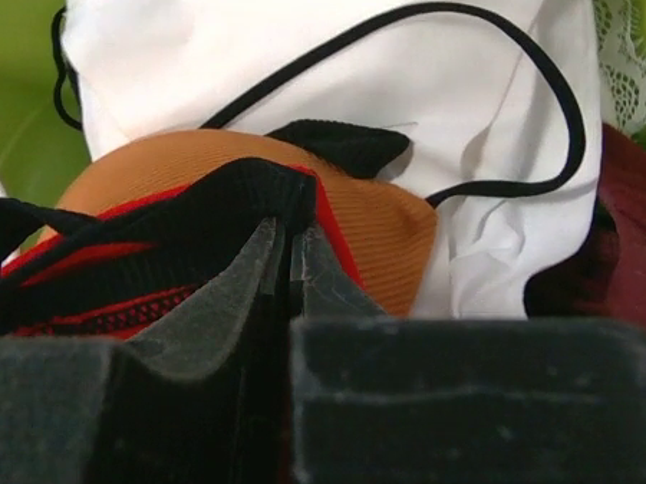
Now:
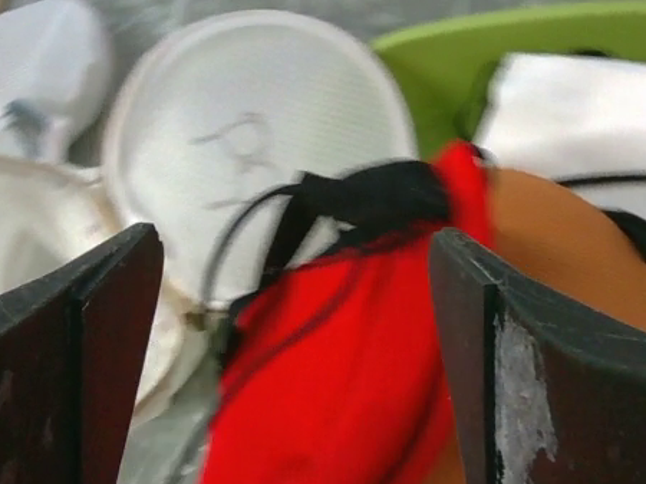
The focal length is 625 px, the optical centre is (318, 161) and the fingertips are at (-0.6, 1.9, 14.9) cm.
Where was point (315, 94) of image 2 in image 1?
out of view
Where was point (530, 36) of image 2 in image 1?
out of view
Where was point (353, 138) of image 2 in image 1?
out of view
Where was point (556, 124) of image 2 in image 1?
[157, 55]
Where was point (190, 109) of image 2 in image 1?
out of view
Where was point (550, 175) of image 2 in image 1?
[194, 123]
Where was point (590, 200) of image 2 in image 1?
[250, 129]
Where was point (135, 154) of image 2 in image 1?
out of view
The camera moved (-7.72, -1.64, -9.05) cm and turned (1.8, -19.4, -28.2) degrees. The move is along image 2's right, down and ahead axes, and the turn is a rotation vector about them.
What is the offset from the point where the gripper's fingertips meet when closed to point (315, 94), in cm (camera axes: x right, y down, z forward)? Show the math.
Match in image 1: out of view, so can't triangulate
Depth by eye ≈ 32.9 cm
Right of the camera = (x − centre x) × depth / focal length = (315 − 318) × 32.9 / 625 = -0.2 cm
Down from the camera = (y − centre y) × depth / focal length = (94 − 161) × 32.9 / 625 = -3.5 cm
From the fingertips = (right, down, depth) − fingertips = (-0.2, -3.5, 32.9) − (-0.6, 1.9, 14.9) = (0.4, -5.4, 18.0) cm
Between the fingers? no
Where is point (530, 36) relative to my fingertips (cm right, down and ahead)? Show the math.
Match in image 1: out of view, so can't triangulate
Depth by eye ≈ 31.9 cm
Right of the camera = (x − centre x) × depth / focal length = (530 − 318) × 31.9 / 625 = 10.8 cm
Down from the camera = (y − centre y) × depth / focal length = (36 − 161) × 31.9 / 625 = -6.4 cm
From the fingertips = (right, down, depth) − fingertips = (10.8, -6.4, 31.9) − (-0.6, 1.9, 14.9) = (11.4, -8.3, 17.0) cm
Between the fingers? no
